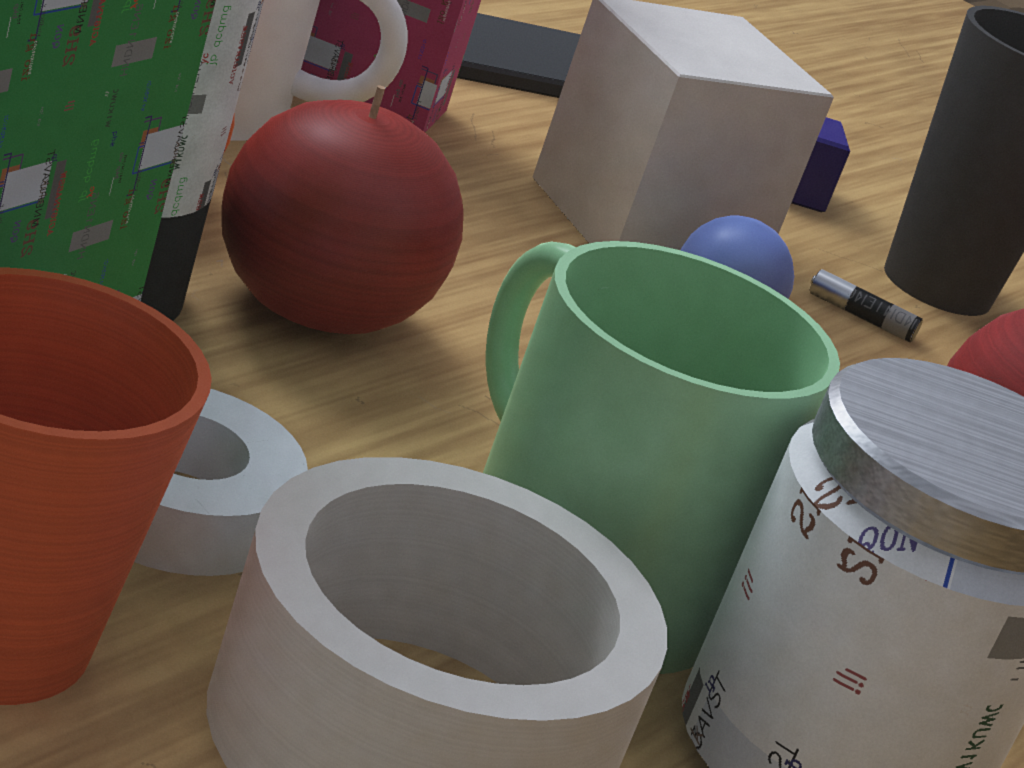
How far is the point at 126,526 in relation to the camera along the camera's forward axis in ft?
1.503

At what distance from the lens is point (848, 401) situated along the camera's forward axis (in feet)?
1.638

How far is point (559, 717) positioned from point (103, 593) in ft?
0.347

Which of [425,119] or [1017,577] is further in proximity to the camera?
[425,119]

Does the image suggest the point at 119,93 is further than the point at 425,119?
No

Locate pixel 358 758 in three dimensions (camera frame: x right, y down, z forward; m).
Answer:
(-0.033, 0.081, 0.454)

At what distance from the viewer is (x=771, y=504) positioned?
0.514 meters

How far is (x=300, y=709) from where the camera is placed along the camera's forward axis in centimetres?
45.8

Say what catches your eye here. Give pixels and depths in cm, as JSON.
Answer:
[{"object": "box", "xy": [676, 125], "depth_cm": 76.2}]

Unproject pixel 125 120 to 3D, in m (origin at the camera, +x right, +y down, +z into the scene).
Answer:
(-0.099, -0.068, 0.540)

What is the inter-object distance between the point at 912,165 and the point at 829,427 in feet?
1.721

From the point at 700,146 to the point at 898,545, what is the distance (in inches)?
12.43

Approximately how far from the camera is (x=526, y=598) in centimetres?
52.8

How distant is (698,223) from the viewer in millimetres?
791

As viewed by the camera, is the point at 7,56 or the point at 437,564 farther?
the point at 437,564

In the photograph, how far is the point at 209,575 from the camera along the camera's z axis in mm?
542

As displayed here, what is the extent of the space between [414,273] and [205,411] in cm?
9.9

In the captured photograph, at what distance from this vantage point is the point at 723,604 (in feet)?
1.750
